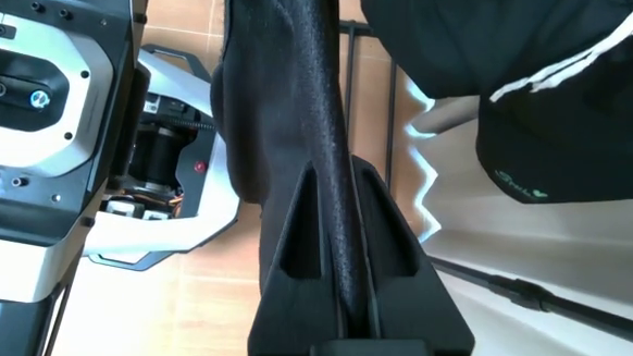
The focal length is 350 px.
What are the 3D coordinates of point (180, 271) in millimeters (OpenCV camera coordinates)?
(-454, 312, 1144)

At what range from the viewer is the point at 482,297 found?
920 mm

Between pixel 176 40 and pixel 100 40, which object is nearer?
pixel 100 40

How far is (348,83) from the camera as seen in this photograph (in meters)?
1.24

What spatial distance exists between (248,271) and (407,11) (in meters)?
0.93

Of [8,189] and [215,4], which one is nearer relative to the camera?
[8,189]

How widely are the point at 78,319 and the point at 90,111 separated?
42.22 inches

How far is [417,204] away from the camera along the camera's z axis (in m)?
1.25

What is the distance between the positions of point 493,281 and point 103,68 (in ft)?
1.82

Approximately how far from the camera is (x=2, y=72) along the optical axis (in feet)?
1.08

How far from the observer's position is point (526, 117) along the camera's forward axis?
19.77 inches

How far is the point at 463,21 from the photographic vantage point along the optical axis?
1.606 ft

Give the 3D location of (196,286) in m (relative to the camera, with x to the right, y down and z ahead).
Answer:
(-0.401, 0.363, 1.147)

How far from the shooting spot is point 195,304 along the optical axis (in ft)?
3.75

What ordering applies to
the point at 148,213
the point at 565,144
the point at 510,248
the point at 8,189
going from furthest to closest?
the point at 148,213, the point at 510,248, the point at 565,144, the point at 8,189

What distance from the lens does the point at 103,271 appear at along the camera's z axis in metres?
1.11

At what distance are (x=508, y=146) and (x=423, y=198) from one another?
27.06 inches

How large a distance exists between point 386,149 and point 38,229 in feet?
3.50

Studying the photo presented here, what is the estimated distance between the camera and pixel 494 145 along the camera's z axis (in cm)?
61.6

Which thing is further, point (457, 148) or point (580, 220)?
point (457, 148)

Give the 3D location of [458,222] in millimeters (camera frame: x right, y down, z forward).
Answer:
(432, 136, 1062)

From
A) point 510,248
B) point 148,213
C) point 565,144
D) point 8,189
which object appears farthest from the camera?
point 148,213

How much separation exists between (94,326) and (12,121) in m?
1.03
